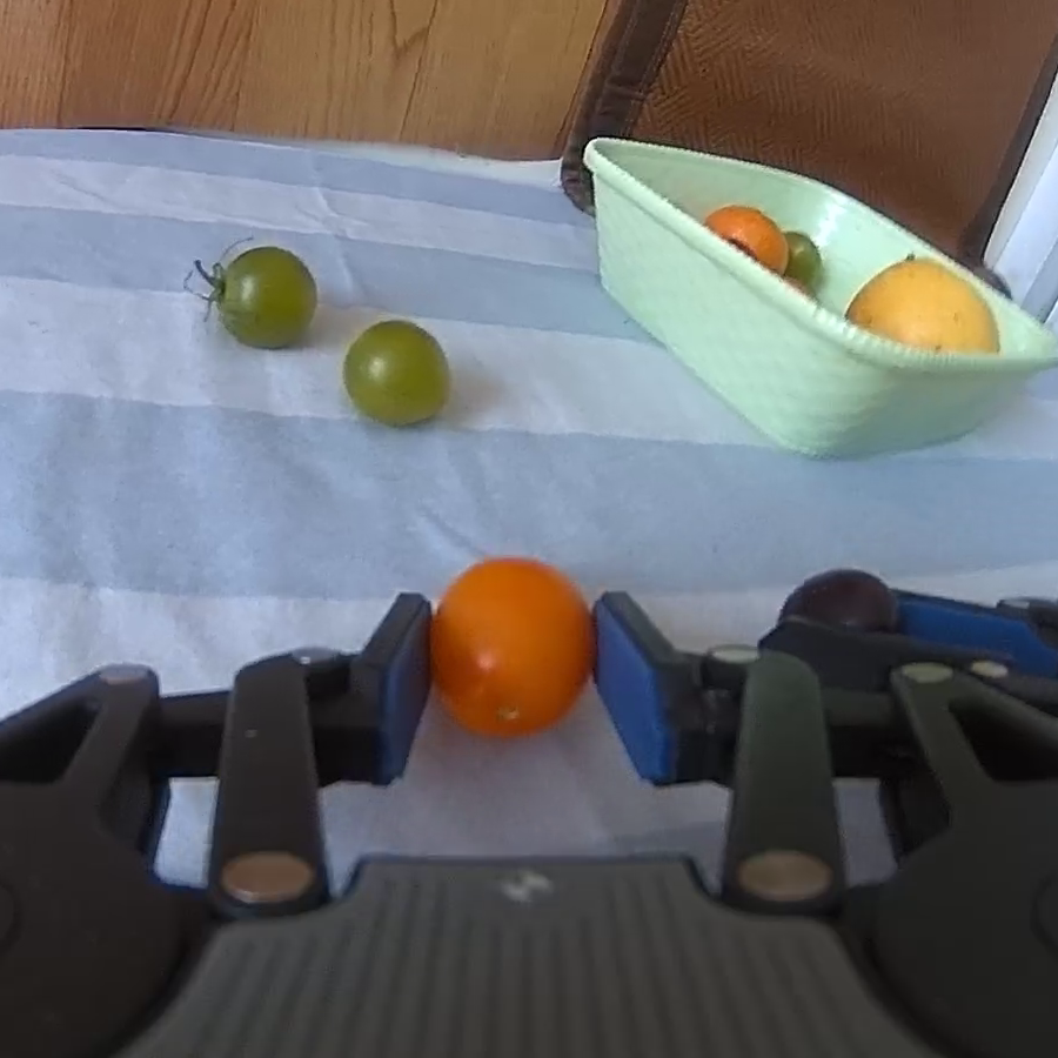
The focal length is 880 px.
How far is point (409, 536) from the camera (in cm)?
19.8
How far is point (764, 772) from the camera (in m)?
0.076
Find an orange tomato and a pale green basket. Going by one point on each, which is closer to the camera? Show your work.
Orange tomato: pixel (513, 634), depth ≈ 14.2 cm
Pale green basket: pixel (832, 390), depth ≈ 26.0 cm
Depths: 14.2 < 26.0
Closer: orange tomato
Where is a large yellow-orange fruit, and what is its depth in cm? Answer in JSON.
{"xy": [924, 306], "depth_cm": 29.3}
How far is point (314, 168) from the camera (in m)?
0.397
